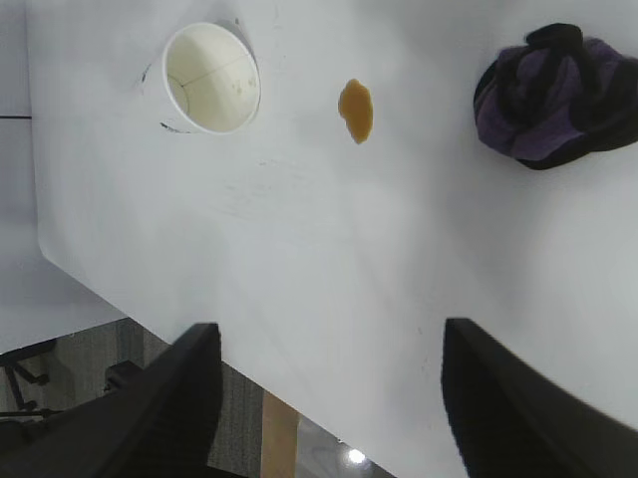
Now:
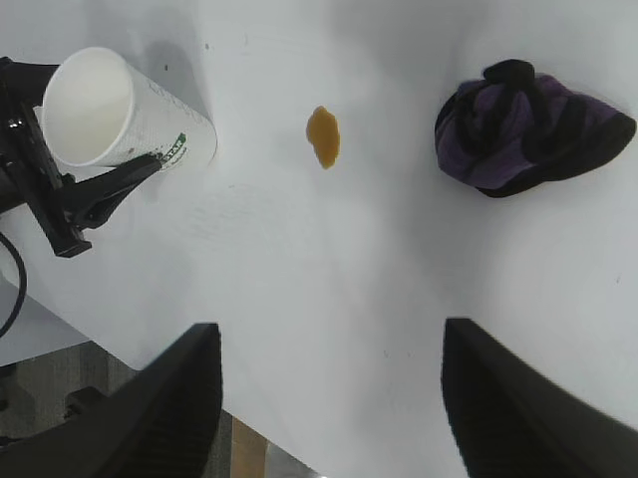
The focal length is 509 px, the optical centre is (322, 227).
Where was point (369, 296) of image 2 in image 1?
[402, 273]
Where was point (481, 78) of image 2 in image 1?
[524, 43]
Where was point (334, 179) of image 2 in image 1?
[367, 156]
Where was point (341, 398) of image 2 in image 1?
[374, 376]
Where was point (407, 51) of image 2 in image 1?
[444, 17]
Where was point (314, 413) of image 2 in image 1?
[346, 390]
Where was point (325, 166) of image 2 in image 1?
[358, 141]
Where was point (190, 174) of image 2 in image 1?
[221, 151]
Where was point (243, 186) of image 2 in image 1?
[274, 163]
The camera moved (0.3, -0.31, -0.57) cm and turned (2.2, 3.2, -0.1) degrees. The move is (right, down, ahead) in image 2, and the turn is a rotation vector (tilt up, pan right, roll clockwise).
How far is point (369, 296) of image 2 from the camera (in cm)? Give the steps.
In image 1: (402, 273)
Lens distortion: small
Corrected for the turn = (402, 273) rotated by (-2.2, -3.2, 0.1) degrees = (373, 292)
Disparity in x = 373 - 369 = 4 px, too small to triangulate
Depth by eye ≈ 36.4 cm
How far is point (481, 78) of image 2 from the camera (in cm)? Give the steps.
In image 1: (524, 43)
Lens distortion: small
Corrected for the turn = (524, 43) rotated by (-2.2, -3.2, 0.1) degrees = (490, 69)
Disparity in x = 490 - 481 = 9 px, too small to triangulate
Depth by eye ≈ 30.8 cm
